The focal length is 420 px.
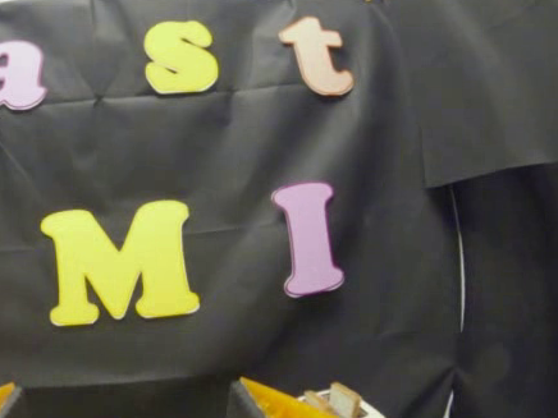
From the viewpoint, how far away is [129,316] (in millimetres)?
879

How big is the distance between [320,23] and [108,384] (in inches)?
54.19

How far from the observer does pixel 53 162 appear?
88.3 cm

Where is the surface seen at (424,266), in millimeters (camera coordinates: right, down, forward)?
(438, 174, 1143)

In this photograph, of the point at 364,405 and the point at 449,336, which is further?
the point at 449,336

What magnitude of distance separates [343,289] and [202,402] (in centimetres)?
47.6

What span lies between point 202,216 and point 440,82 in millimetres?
882

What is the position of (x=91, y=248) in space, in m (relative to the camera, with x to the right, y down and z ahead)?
(-0.432, 0.106, 0.884)

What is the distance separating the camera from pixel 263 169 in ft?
3.52

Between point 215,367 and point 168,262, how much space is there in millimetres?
311

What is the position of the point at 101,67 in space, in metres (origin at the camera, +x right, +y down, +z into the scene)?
(-0.445, -0.446, 0.980)

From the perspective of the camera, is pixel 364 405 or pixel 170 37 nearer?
pixel 364 405

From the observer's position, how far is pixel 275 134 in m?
1.11

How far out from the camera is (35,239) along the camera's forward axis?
83.3cm

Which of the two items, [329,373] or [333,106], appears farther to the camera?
[333,106]

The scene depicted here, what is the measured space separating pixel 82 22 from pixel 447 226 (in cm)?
126.3

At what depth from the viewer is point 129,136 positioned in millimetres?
969

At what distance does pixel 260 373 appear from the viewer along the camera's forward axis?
0.95 meters

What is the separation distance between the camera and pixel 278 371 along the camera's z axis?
967 mm

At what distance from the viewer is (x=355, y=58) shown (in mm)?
1284

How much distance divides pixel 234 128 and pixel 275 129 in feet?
0.37

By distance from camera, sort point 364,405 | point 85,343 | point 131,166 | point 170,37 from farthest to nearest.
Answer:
point 170,37 → point 131,166 → point 85,343 → point 364,405

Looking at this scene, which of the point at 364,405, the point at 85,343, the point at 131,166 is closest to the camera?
the point at 364,405
